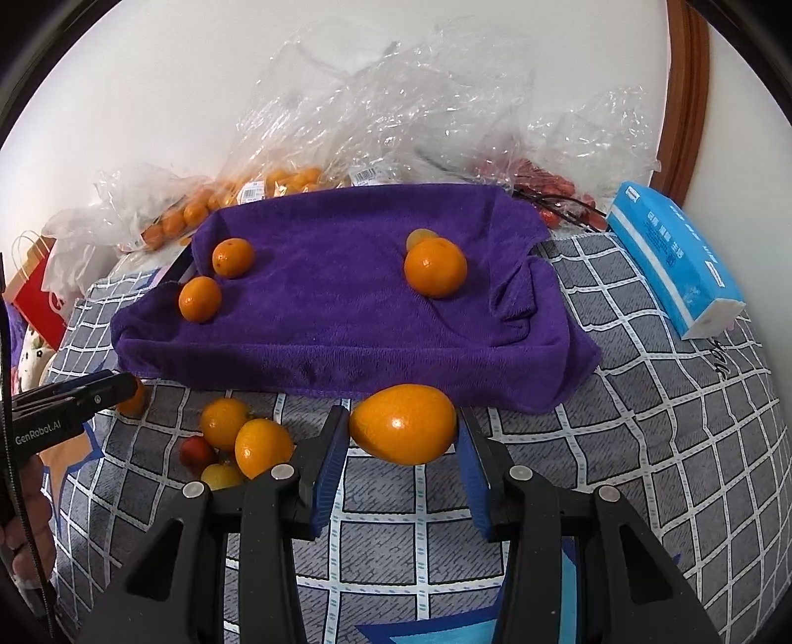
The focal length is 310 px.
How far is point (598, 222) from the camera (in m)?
0.274
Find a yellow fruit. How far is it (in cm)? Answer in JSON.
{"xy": [232, 440], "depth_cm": 14.3}
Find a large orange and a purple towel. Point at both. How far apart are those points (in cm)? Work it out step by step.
Large orange: at (404, 423), depth: about 10.3 cm
Purple towel: at (346, 322), depth: about 21.1 cm
Offset in the image plane: about 5.6 cm
Depth offset = 21.1 - 10.3 = 10.8 cm
Total distance = sqrt(offset in the image plane^2 + depth offset^2) = sqrt(5.6^2 + 10.8^2) = 12.2 cm
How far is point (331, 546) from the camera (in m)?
0.122
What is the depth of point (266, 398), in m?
0.178
